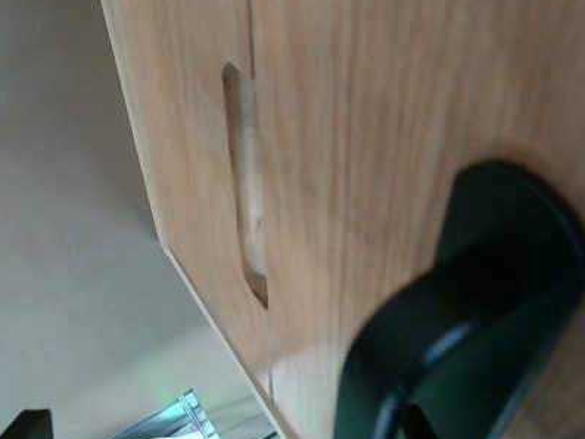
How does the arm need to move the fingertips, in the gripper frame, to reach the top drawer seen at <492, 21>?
2 in right / 4 in up / 2 in back

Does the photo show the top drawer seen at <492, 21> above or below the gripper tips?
above

